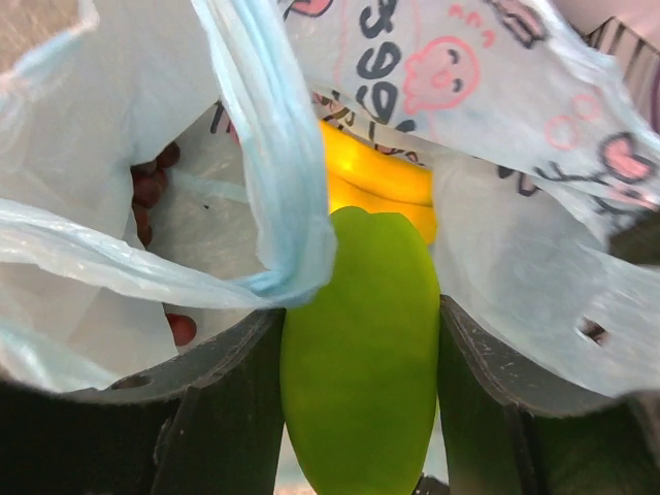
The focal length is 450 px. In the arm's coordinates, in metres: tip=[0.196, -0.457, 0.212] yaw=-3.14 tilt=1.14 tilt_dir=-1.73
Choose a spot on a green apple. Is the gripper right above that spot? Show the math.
Green apple: pixel (362, 361)
Where the gripper would land: (367, 302)
Offset right in the image ≈ -0.008 m
Offset up in the image ≈ -0.019 m
Image right, in the arm's axes = (cos(yaw), sin(yaw)) = (cos(-3.14), sin(-3.14)) = (-1.000, -0.002)
Image up, in the arm's axes = (-sin(yaw), cos(yaw)) = (0.002, -1.000)
Move = offset right × image right + offset up × image up = -0.008 × (-1.000, -0.002) + (-0.019) × (0.002, -1.000) = (0.008, 0.019) m
Target = tip + move = (0.196, -0.457) + (0.008, 0.019) = (0.204, -0.438) m
Length of the move = √(0.008² + 0.019²) = 0.021 m
Lined up (within 0.02 m)? 0.021 ≥ 0.02, so no
